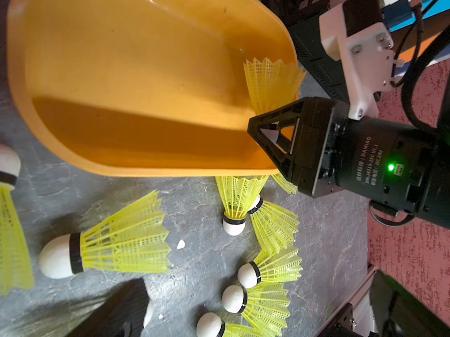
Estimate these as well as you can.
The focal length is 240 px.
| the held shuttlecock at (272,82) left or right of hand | Right |
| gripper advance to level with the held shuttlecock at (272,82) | 17.7 centimetres |
